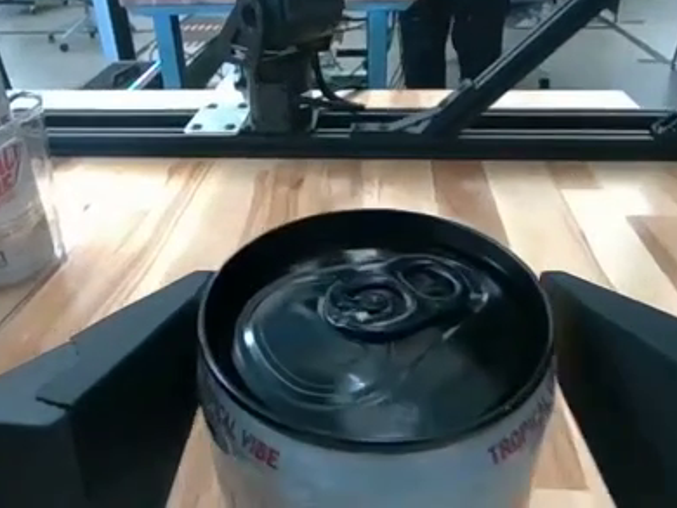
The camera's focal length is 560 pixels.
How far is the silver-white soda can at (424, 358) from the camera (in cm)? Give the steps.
True size ≈ 5.3 cm
Opposite edges: (200, 358), (552, 358)
Size in pixels = 552 - 200 = 352 px
Distance = focal length * true size / size in pixels = 560 * 5.3 / 352 = 8.4 cm
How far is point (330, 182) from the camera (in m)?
0.453
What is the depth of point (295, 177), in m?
0.461
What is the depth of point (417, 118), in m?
0.482
